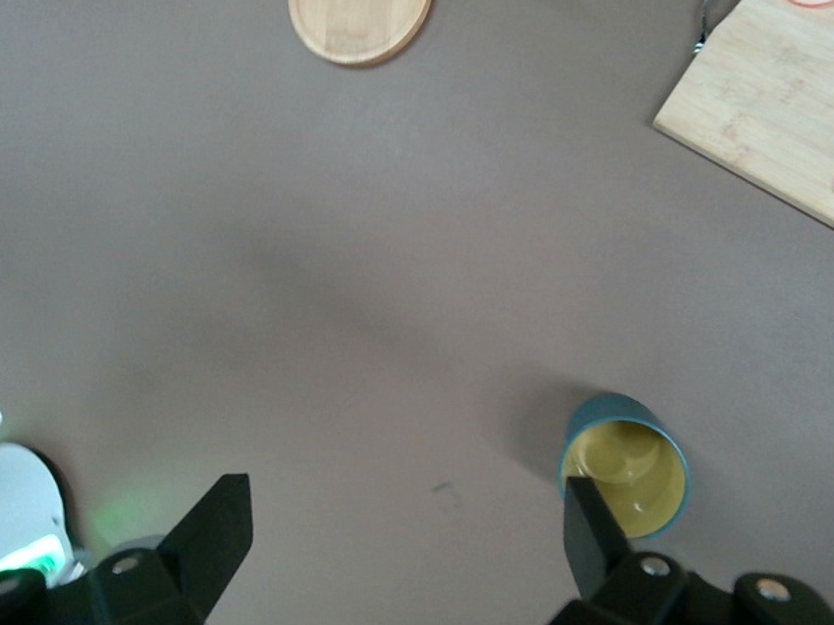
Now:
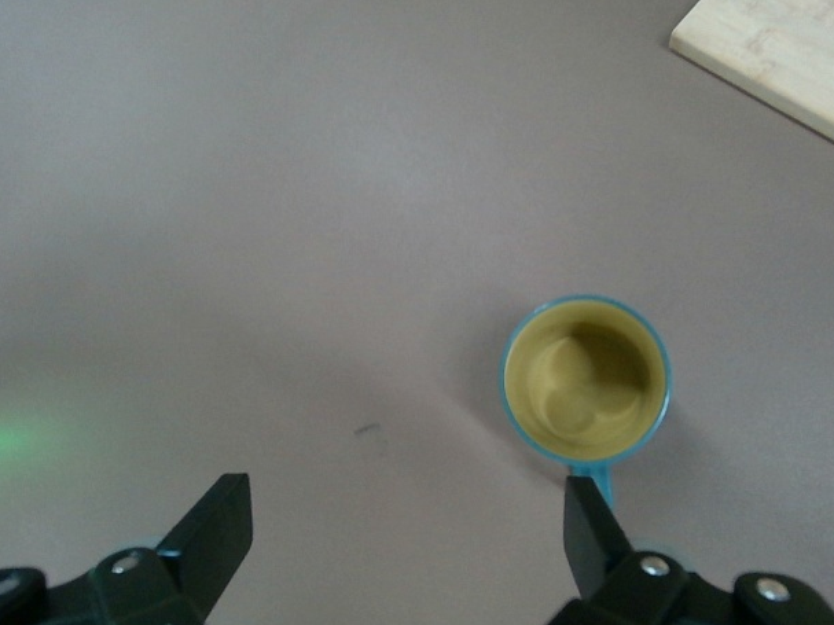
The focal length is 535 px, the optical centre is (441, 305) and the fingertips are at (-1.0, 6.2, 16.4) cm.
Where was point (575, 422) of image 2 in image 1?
[609, 465]
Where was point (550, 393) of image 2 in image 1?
[587, 447]
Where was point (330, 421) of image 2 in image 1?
[407, 482]
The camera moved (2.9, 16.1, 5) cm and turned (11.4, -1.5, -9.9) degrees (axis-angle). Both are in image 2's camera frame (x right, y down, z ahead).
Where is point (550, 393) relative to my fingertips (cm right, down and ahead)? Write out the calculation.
Same point in image 1: (587, 447)
Lens distortion: small
With the camera's turn undone = (587, 447) rotated by (-11.4, 1.5, 9.9) degrees = (576, 597)
Shift in y = 597 - 393 = 204 px
Pixels from centre = 597 - 305 = 292 px
Depth = (focal length × move down - pixels from centre × move ahead) / shift = (535 × 16.1 - 292 × 5) / 204 = (8613.5 - 1460) / 204 = 7153.5 / 204 = 35.1 cm
Right of the camera = (x - centre x) × depth / focal length = (550 - 441) × 35.1 / 535 = 7.2 cm
Down from the camera = (y - centre y) × depth / focal length = (393 - 305) × 35.1 / 535 = 5.8 cm
Offset = (right, down, depth) - fingertips = (7.2, 5.8, 35.1) - (-1.0, 6.2, 16.4) = (8.2, -0.4, 18.7) cm
Would the fingertips close on that exact spot? no
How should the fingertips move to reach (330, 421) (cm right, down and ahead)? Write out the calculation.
Same point in image 1: (407, 482)
Lens distortion: small
With the camera's turn undone = (407, 482) rotated by (-11.4, 1.5, 9.9) degrees = (376, 601)
Shift in y = 601 - 421 = 180 px
Pixels from centre = 601 - 305 = 296 px
Depth = (focal length × move down - pixels from centre × move ahead) / shift = (535 × 16.1 - 296 × 5) / 180 = (8613.5 - 1480) / 180 = 7133.5 / 180 = 39.6 cm
Right of the camera = (x - centre x) × depth / focal length = (330 - 441) × 39.6 / 535 = -8.2 cm
Down from the camera = (y - centre y) × depth / focal length = (421 - 305) × 39.6 / 535 = 8.6 cm
Offset = (right, down, depth) - fingertips = (-8.2, 8.6, 39.6) - (-1.0, 6.2, 16.4) = (-7.2, 2.4, 23.2) cm
Would the fingertips close on that exact spot? no
